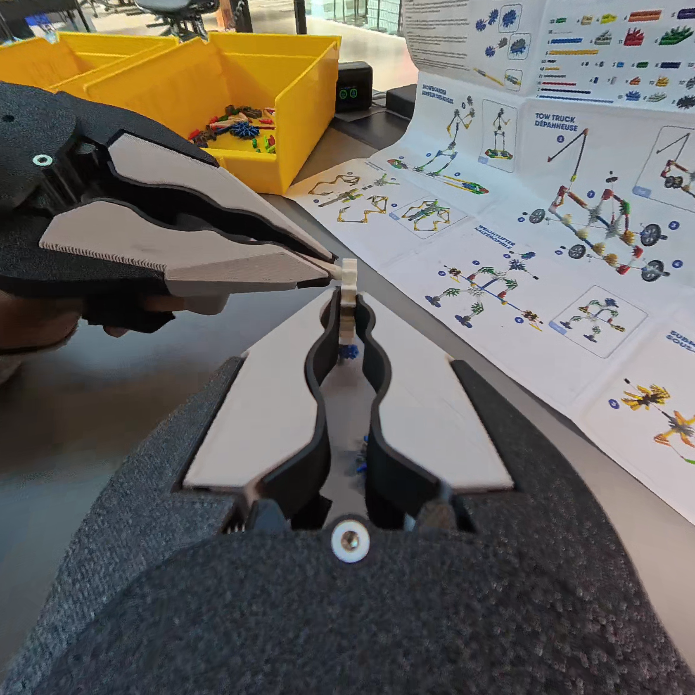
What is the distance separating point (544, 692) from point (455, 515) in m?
0.02

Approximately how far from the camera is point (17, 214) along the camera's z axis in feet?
0.37

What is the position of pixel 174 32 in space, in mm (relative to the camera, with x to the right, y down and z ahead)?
(-1669, -3068, 3039)

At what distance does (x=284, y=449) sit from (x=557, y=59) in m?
0.37

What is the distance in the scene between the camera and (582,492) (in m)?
0.06

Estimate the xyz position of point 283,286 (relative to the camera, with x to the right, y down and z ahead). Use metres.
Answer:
(-0.027, -0.027, 0.141)

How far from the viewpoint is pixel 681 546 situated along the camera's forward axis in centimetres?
17.6

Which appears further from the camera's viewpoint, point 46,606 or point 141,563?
point 46,606

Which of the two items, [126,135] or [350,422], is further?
[350,422]

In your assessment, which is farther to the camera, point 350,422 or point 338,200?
point 338,200

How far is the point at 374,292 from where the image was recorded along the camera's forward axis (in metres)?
0.29

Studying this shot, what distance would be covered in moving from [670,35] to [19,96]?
1.224 feet

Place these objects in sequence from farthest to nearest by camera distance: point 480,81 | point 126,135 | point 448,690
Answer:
point 480,81
point 126,135
point 448,690

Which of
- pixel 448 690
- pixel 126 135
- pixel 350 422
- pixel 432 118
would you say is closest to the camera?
pixel 448 690

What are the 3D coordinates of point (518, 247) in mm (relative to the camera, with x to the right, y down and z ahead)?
(169, -100, 320)

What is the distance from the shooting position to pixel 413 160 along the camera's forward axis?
1.396 feet

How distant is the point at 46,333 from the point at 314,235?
0.758 feet

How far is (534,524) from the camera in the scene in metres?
0.06

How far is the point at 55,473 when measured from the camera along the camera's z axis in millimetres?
202

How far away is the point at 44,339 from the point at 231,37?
1.819 feet

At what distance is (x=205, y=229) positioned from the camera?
129 mm

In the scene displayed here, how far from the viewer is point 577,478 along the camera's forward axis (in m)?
0.07

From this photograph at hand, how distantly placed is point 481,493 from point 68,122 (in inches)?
7.50
